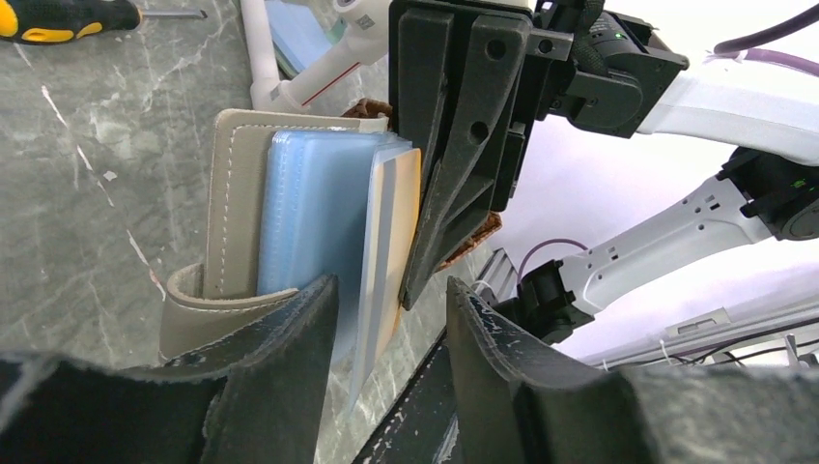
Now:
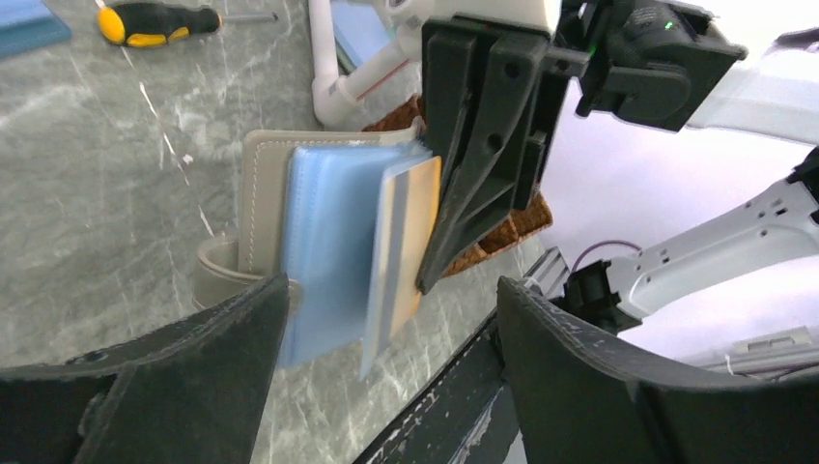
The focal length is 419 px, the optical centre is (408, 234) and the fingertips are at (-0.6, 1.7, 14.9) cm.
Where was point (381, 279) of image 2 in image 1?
[369, 291]
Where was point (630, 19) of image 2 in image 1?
[591, 26]
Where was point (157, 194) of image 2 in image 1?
[74, 219]
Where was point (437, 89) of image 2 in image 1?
[410, 75]
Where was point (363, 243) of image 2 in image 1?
[341, 253]
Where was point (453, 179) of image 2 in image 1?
[434, 174]
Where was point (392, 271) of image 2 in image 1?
[379, 282]
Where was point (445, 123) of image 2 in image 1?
[422, 112]
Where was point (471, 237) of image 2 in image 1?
[452, 241]
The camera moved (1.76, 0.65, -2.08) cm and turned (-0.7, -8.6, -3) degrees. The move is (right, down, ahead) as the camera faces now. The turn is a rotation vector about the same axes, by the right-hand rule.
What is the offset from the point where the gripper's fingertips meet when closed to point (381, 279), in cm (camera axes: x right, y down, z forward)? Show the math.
In image 1: (369, 291)
Lens distortion: small
With the camera's turn undone = (369, 291) rotated by (0.7, 8.6, 3) degrees = (429, 285)
Parallax in x = 429 − 381 = 48 px
Pixels from centre = 429 − 408 = 21 px
Depth = (focal length × move right − pixels from centre × move ahead) ÷ parallax = (419 × 1.76 − 21 × (-2.08)) ÷ 48 = (737.44 − (-43.68)) ÷ 48 = 781.12 ÷ 48 = 16.3 cm
Right of the camera = (x − centre x) × depth ÷ focal length = (381 − 408) × 16.3 ÷ 419 = -1.1 cm
Down from the camera = (y − centre y) × depth ÷ focal length = (279 − 234) × 16.3 ÷ 419 = 1.8 cm
From the fingertips = (right, down, depth) − fingertips = (-1.1, 1.8, 16.3) − (-0.6, 1.7, 14.9) = (-0.5, 0.1, 1.4) cm
If I closed now, would that point be between the fingertips? maybe
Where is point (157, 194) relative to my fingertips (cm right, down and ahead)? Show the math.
In image 1: (74, 219)
Lens distortion: small, but the parallax is too slight for a reliable depth
Estimated depth ≈ 27.5 cm
Right of the camera = (x − centre x) × depth ÷ focal length = (157 − 408) × 27.5 ÷ 419 = -16.5 cm
Down from the camera = (y − centre y) × depth ÷ focal length = (194 − 234) × 27.5 ÷ 419 = -2.6 cm
From the fingertips = (right, down, depth) − fingertips = (-16.5, -2.6, 27.5) − (-0.6, 1.7, 14.9) = (-15.9, -4.3, 12.6) cm
If I closed now, would that point be between the fingertips? no
